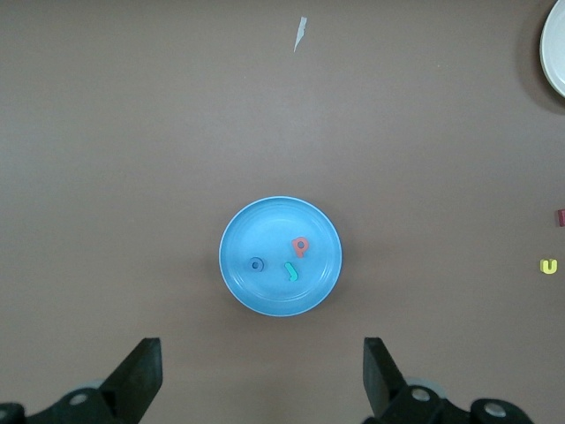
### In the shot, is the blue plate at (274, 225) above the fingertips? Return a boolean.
true

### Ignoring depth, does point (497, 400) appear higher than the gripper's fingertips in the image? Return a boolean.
false

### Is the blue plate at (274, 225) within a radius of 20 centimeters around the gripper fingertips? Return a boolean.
false

